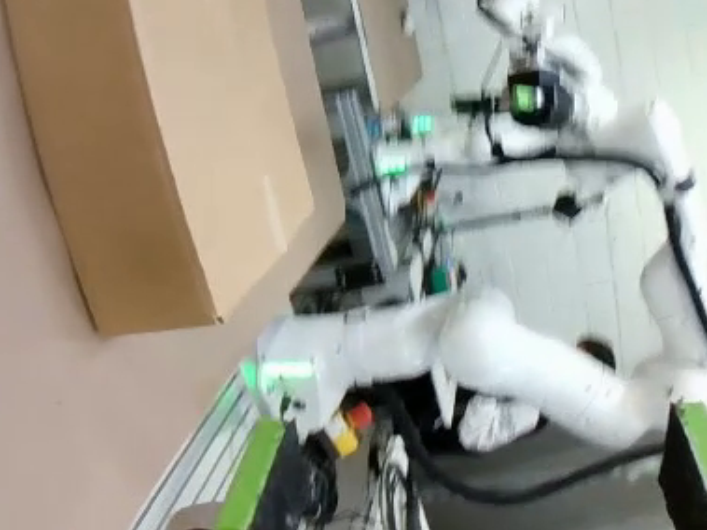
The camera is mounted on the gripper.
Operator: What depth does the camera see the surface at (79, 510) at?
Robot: Approximately 411 millimeters.
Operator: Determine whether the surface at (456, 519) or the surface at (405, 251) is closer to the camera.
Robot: The surface at (405, 251).
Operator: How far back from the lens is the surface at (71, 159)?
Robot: Approximately 424 millimeters.
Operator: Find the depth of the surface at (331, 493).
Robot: Approximately 1191 millimeters.
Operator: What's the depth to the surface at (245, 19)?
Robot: Approximately 543 millimeters.
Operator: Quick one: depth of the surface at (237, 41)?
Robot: Approximately 523 millimeters.
